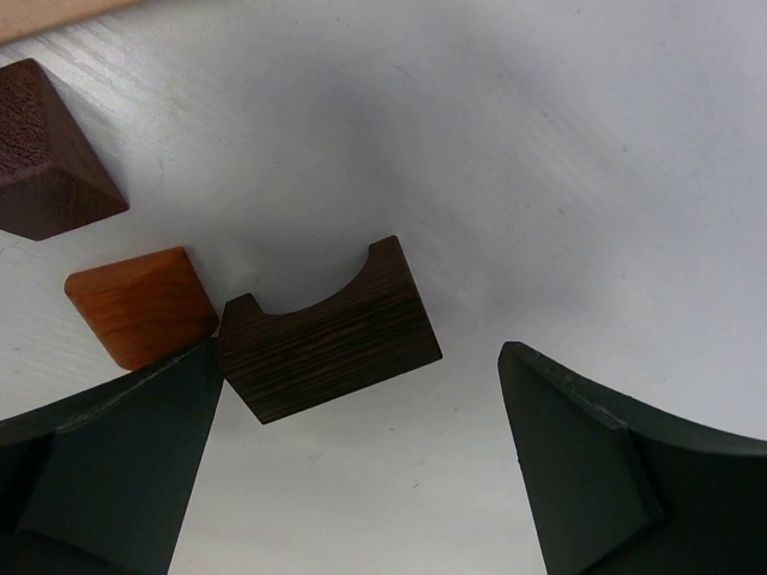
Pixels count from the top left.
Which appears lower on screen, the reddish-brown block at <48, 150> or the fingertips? the fingertips
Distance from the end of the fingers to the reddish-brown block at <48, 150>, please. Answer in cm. ~9.6 cm
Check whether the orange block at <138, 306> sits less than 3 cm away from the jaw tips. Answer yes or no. no
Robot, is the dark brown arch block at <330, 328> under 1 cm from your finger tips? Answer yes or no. no
